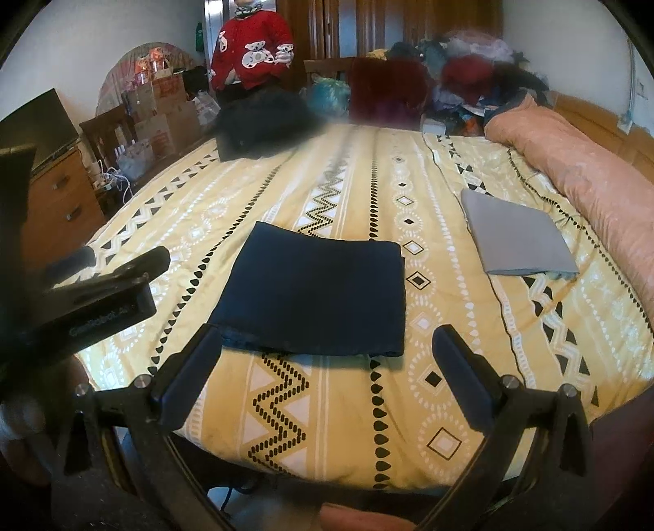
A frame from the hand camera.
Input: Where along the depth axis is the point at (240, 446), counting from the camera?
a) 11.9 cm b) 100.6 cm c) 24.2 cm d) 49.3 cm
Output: c) 24.2 cm
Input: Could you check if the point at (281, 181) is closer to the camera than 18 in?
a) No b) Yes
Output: a) No
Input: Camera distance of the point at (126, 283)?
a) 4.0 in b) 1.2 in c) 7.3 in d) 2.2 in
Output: a) 4.0 in
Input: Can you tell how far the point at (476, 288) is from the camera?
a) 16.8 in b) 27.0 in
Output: a) 16.8 in
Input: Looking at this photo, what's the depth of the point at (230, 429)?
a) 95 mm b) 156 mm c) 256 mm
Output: c) 256 mm
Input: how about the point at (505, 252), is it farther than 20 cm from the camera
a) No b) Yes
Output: b) Yes
